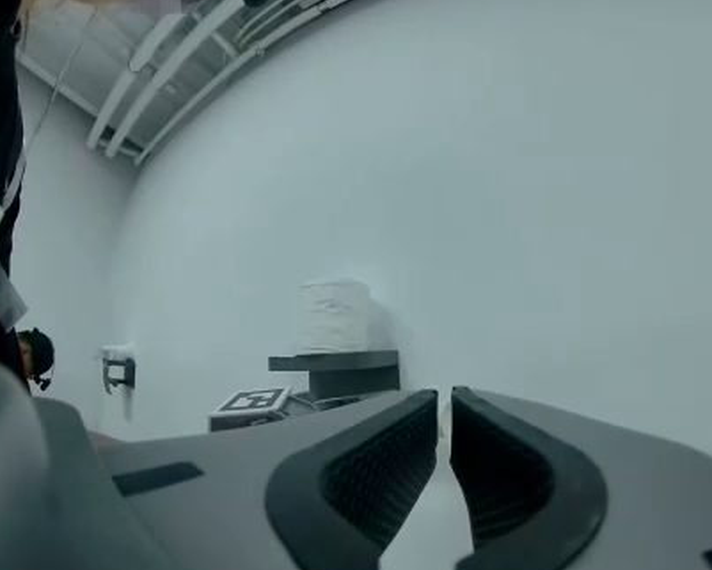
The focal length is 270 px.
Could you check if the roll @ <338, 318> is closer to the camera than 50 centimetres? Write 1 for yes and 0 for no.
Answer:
1
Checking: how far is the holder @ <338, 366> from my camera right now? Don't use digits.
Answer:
thirty-three centimetres
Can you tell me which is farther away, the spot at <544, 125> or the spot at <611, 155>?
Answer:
the spot at <544, 125>
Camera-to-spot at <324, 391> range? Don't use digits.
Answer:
forty-four centimetres
